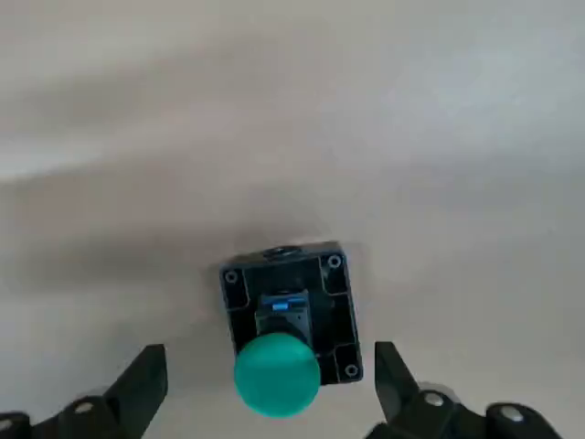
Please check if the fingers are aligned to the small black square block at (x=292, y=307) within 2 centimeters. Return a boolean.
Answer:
True
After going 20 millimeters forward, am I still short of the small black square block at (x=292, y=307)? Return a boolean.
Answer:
True
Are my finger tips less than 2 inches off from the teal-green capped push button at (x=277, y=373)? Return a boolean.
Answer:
True
